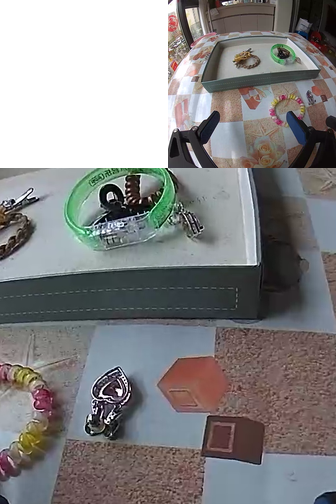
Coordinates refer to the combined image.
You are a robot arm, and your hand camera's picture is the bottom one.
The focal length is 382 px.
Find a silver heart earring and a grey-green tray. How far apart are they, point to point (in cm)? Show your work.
Silver heart earring: at (108, 403), depth ≈ 17.2 cm
Grey-green tray: at (58, 304), depth ≈ 19.5 cm
Offset in the image plane ≈ 6.0 cm
Depth offset = 19.5 - 17.2 = 2.3 cm
Total distance = √(offset in the image plane² + depth offset²) = √(6.0² + 2.3²) = 6.4 cm
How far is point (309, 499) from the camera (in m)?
0.142
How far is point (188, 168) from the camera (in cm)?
27.8
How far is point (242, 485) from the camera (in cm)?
15.0
